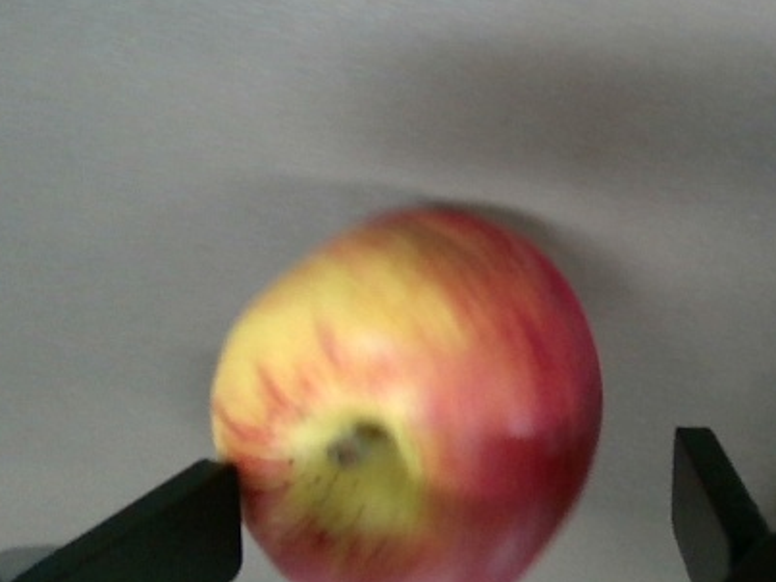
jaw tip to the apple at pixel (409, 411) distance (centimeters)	4
